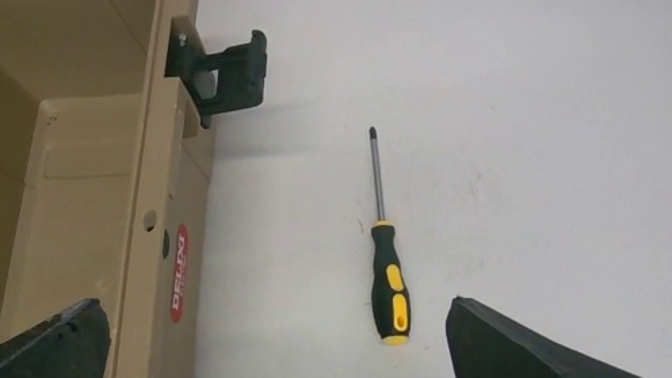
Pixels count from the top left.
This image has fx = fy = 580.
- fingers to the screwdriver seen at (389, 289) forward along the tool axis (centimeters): 18.0
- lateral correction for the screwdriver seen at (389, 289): right
